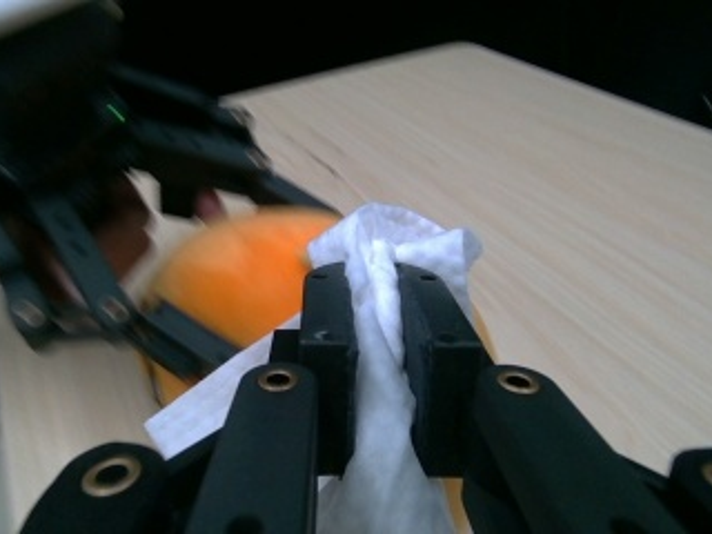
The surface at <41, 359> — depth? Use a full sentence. The camera depth at the surface at <41, 359> is 25.2 centimeters.
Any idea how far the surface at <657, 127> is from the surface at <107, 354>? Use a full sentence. The surface at <657, 127> and the surface at <107, 354> are 51.3 centimeters apart.
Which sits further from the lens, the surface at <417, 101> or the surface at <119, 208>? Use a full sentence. Checking the surface at <119, 208> against the surface at <417, 101>, the farther from the camera turns out to be the surface at <417, 101>.
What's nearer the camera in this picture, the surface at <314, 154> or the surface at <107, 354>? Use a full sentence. Between the surface at <314, 154> and the surface at <107, 354>, the lens is nearest to the surface at <107, 354>.
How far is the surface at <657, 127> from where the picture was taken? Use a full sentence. The z-distance from the camera to the surface at <657, 127> is 48.1 centimeters.
